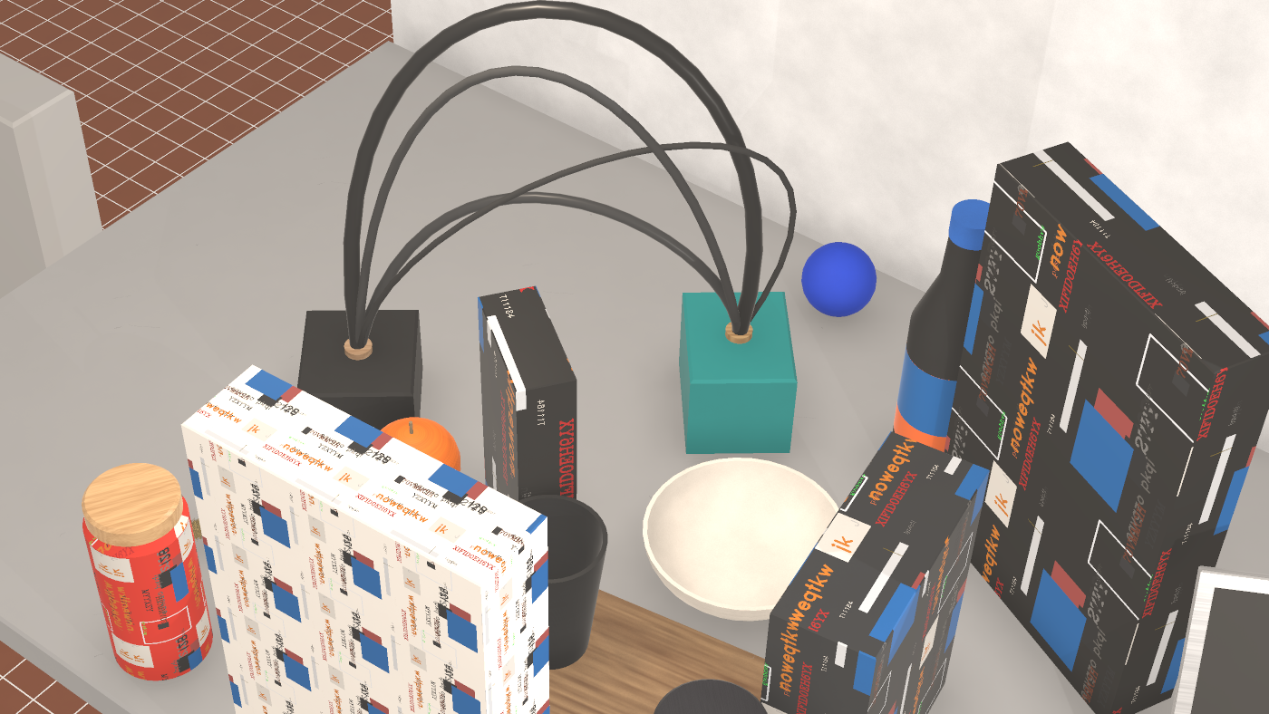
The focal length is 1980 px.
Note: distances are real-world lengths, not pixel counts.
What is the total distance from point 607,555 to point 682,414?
0.14 m

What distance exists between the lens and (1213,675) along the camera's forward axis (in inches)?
43.86

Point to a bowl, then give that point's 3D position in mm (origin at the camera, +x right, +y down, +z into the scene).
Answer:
(734, 534), at (68, 120, 1343)

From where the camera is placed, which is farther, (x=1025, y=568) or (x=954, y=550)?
(x=1025, y=568)

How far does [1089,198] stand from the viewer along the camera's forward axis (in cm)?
113.3

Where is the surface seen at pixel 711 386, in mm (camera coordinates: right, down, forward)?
(53, 20, 1356)

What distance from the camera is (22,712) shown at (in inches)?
83.88

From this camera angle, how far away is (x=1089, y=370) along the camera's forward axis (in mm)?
1134

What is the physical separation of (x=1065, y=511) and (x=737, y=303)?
1.020ft

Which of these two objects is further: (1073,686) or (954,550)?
(1073,686)

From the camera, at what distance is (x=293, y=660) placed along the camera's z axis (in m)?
1.05

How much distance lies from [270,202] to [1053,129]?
624 millimetres

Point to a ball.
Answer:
(838, 279)

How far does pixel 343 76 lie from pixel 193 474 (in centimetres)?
79.4

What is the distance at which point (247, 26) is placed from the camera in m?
3.09

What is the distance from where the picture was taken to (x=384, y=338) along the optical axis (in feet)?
4.57

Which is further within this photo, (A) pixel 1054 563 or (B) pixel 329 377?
(B) pixel 329 377

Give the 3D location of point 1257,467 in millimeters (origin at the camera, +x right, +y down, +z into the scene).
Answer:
(442, 79, 1406)

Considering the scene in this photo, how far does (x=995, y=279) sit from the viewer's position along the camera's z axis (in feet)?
3.92
